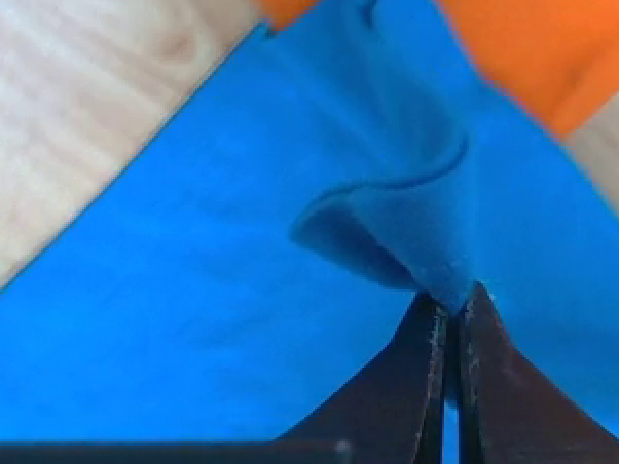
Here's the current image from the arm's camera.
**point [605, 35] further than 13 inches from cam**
No

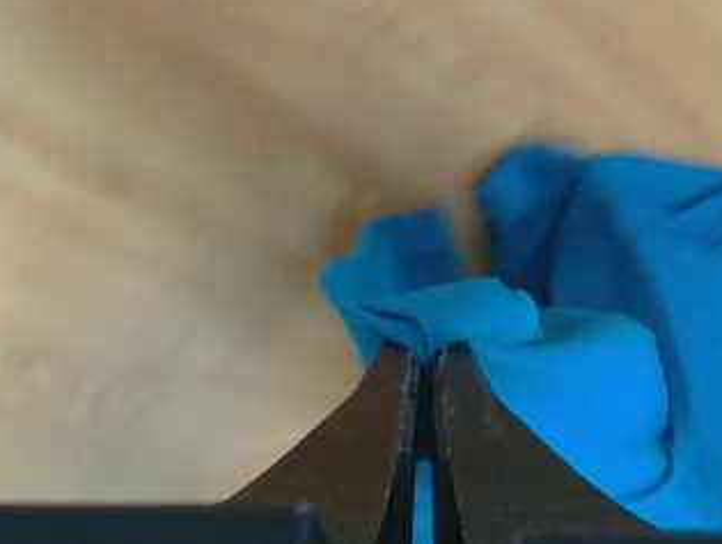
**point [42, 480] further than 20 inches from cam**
No

